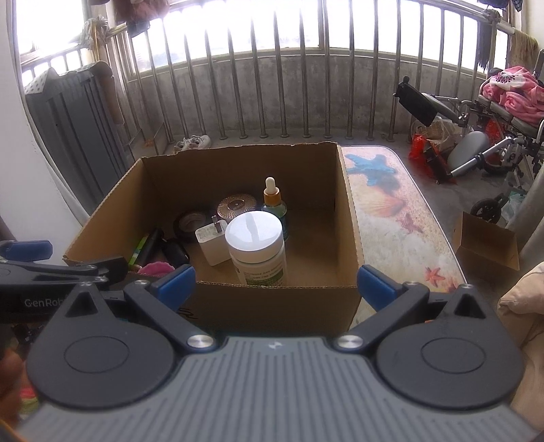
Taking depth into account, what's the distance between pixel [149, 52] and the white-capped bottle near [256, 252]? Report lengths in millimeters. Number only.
1918
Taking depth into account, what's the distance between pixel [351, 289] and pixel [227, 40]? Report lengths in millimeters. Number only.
1699
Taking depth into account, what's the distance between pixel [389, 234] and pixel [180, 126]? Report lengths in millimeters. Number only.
1882
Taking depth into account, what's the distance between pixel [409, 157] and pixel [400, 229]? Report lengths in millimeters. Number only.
1247
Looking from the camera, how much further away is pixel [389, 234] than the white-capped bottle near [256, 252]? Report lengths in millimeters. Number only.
137
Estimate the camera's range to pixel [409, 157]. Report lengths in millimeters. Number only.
1375
